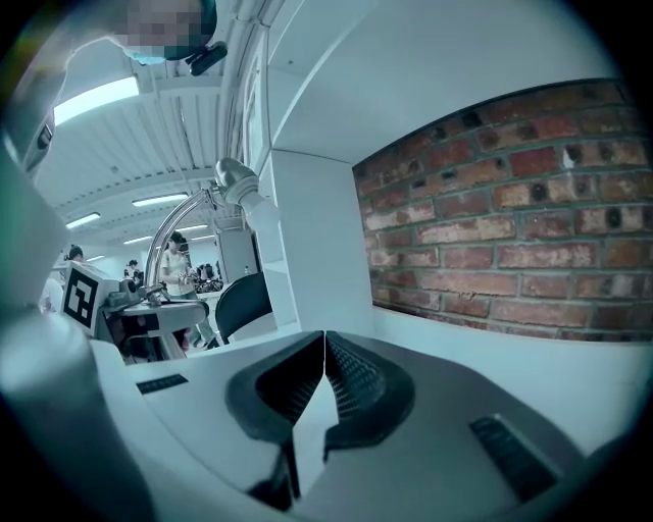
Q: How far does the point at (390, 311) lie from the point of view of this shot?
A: ~39.8 centimeters
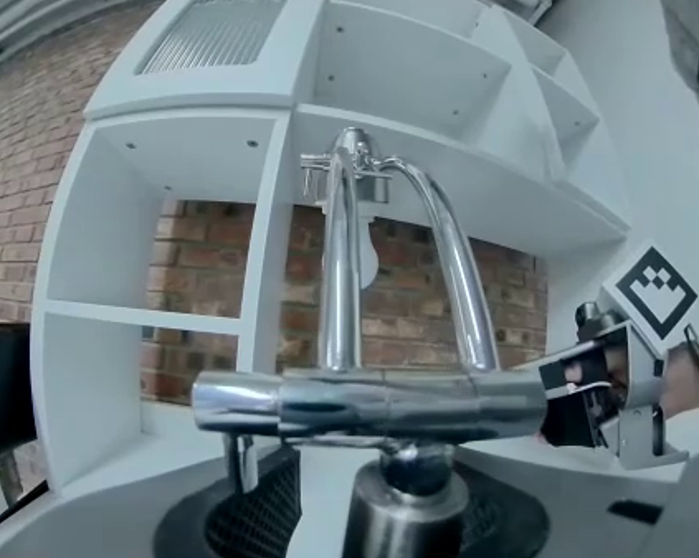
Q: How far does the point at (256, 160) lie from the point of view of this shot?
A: ~33.6 centimeters
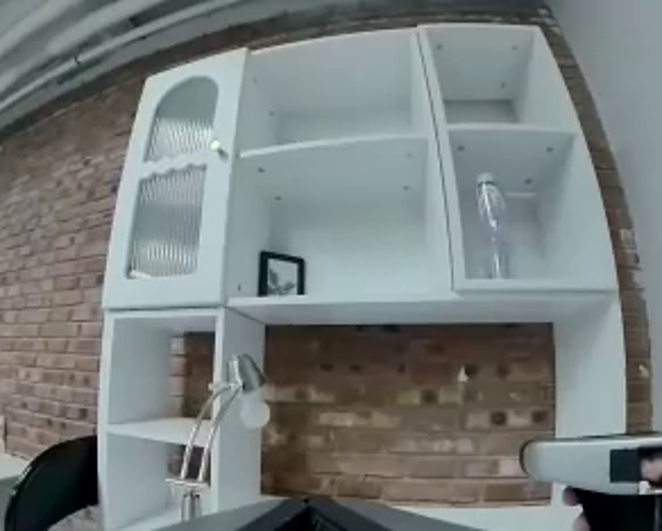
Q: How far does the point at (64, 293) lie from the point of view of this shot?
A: ~106.6 centimeters
